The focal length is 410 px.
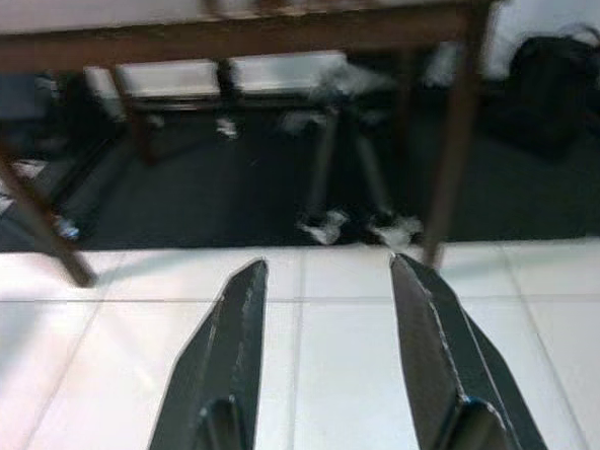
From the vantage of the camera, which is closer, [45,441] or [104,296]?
[45,441]

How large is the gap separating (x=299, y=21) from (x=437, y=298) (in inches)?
25.56

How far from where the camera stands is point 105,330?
3.341 ft

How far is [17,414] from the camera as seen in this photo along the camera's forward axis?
885 millimetres

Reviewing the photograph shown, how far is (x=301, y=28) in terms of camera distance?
652 millimetres

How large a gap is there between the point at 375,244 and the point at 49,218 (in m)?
0.83

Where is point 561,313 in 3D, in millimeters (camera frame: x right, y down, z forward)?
(593, 201, 938)

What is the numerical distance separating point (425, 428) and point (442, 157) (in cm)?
79.3

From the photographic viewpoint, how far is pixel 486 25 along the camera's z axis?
636 millimetres

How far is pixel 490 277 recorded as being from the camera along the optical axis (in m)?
1.03

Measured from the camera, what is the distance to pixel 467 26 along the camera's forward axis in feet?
2.09

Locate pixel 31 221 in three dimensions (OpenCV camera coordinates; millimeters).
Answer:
(-629, -8, 959)

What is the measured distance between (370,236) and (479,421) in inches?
43.13

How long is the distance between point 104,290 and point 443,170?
0.91 metres

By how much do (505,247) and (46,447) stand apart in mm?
1159

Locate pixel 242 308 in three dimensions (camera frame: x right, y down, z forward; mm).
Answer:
(-12, 17, 84)

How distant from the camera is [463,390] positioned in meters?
0.07

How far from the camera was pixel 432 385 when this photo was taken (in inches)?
3.06

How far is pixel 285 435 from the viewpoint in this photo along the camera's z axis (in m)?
0.80
